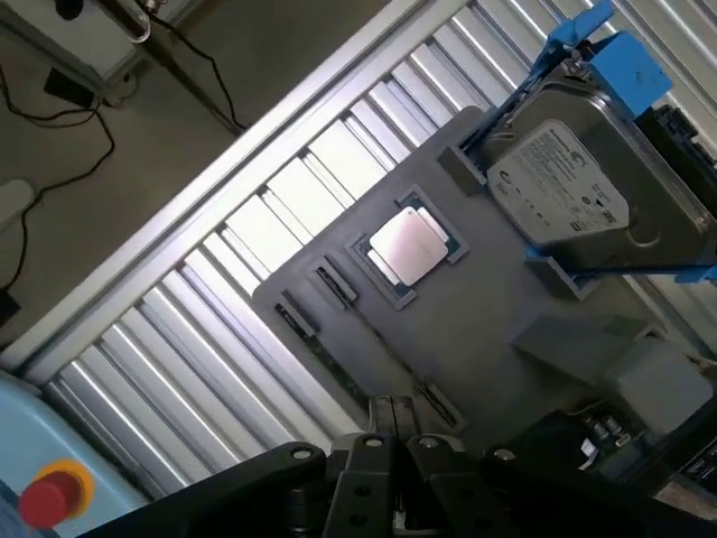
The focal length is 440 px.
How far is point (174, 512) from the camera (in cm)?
7.7
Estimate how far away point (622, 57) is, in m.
0.150
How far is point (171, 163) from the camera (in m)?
1.186
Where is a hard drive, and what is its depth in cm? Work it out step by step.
Position in the image: (576, 174)
Opposite edges: (523, 97), (683, 265)
Size in the image = sqrt((683 - 523)**2 + (265 - 97)**2) = 232 px
Actual size ~ 9.9 cm
Distance from the camera = focal length * actual size / size in the image = 440 * 9.9 / 232 = 18.8 cm
